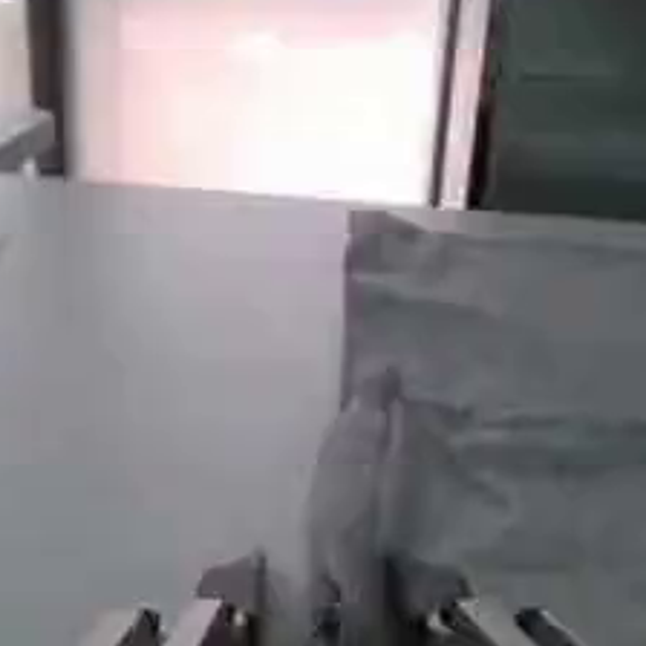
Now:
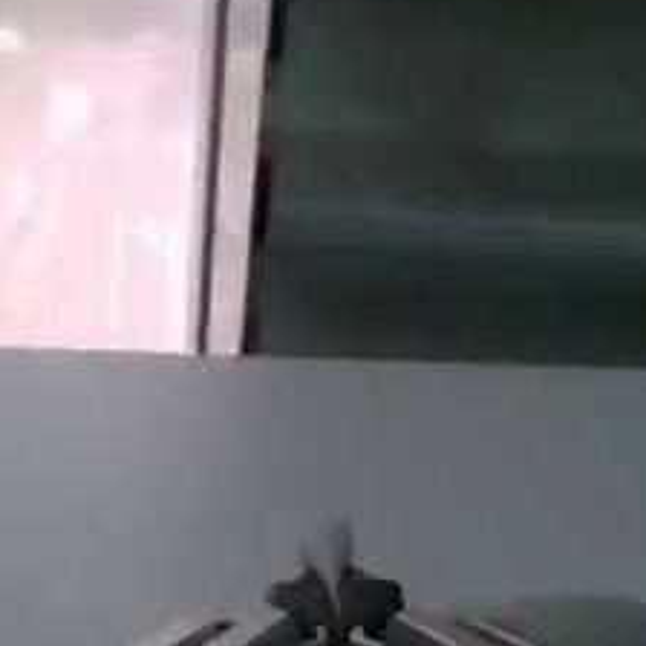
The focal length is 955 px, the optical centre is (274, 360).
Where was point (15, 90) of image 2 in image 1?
[261, 48]
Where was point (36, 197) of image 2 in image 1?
[274, 151]
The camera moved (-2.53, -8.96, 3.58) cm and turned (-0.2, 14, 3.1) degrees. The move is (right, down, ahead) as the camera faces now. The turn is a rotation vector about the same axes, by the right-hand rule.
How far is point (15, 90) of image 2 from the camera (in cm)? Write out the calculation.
Match in image 1: (261, 48)
Lens distortion: small
Without the rotation = (261, 48) rotated by (0.2, -14, -3.1) degrees = (4, 41)
Parallax in y = 41 - 90 = -49 px
Pixels from centre = 41 - 360 = -319 px
Depth = (focal length * move down - pixels from centre * move ahead) / parallax = (955 * (-8.96) - (-319) * 3.58) / (-49) = (-8556.8 - (-1142.02)) / (-49) = -7414.78 / (-49) = 151.3 cm
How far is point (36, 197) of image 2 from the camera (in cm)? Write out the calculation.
Match in image 1: (274, 151)
Lens distortion: small
Without the rotation = (274, 151) rotated by (0.2, -14, -3.1) degrees = (24, 148)
Parallax in y = 148 - 197 = -49 px
Pixels from centre = 148 - 360 = -212 px
Depth = (focal length * move down - pixels from centre * move ahead) / parallax = (955 * (-8.96) - (-212) * 3.58) / (-49) = (-8556.8 - (-758.96)) / (-49) = -7797.84 / (-49) = 159.1 cm
